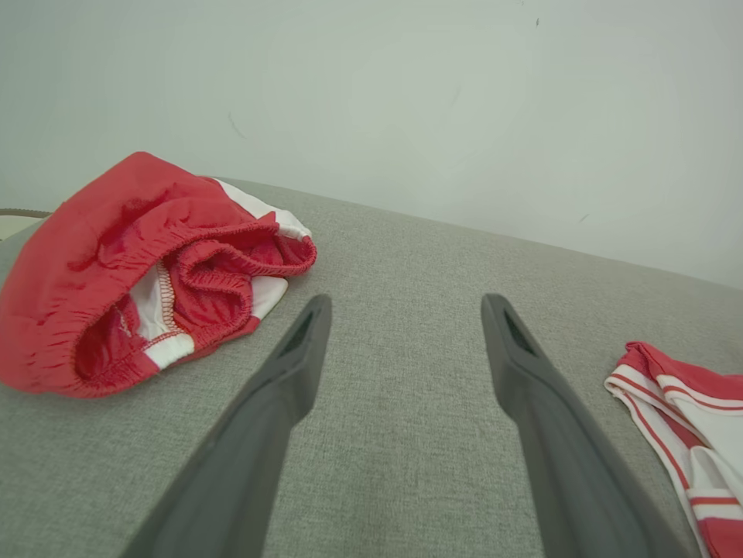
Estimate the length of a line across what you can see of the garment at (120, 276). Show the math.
Actual span ≈ 10.8 cm
Endpoints: (52, 215), (206, 353)
Span in the image = √((206 − 52)² + (353 − 215)²) = 207 px
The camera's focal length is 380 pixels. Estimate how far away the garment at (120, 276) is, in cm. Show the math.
Depth = focal length × actual span / span in the image = 380 × 10.8 / 207 = 19.8 cm
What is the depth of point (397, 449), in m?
0.176
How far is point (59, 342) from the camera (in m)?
0.149
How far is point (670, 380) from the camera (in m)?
0.222
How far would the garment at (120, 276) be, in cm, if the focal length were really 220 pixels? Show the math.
Depth = focal length × actual span / span in the image = 220 × 10.8 / 207 = 11.5 cm
